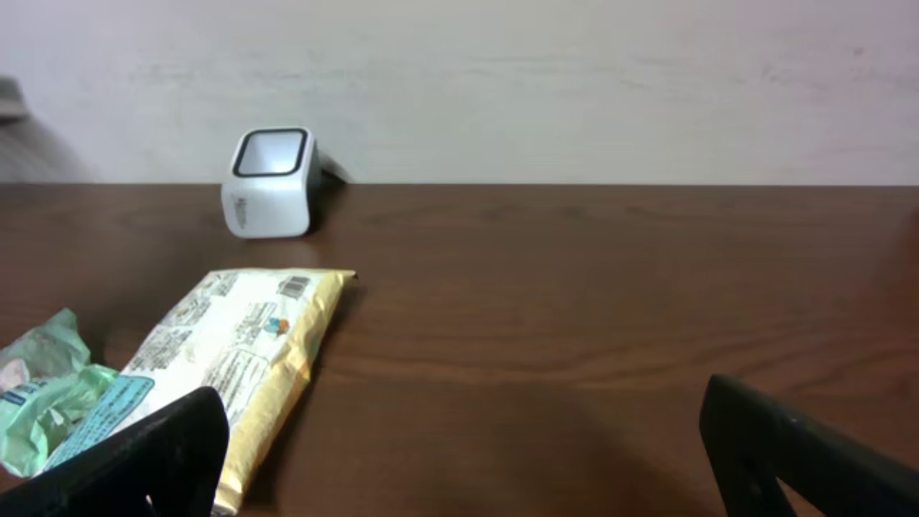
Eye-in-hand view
Need the left-right offset of the pale mint soft plastic packet wrt the fingertips. (in millimeters) Tell me briefly. Answer: It's 237 mm to the left.
For this image, determine the depth of the pale mint soft plastic packet. (in millimeters) Tell me briefly. Answer: I'd estimate 267 mm.
